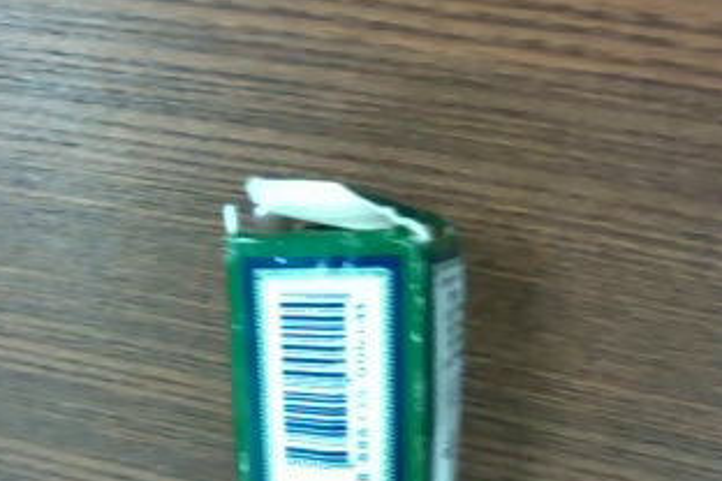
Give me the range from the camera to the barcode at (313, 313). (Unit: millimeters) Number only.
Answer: 94
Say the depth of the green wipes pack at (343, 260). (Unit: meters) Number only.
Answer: 0.093
